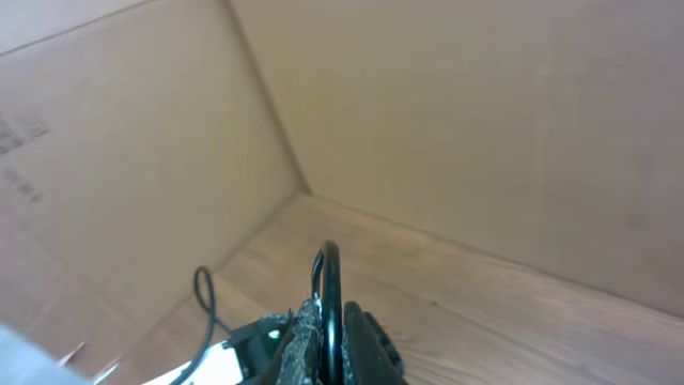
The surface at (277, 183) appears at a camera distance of 1128 millimeters.
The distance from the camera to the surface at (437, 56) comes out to 554 millimeters.
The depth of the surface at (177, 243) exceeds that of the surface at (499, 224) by 231 millimeters.
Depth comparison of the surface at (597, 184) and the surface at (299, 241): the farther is the surface at (299, 241).
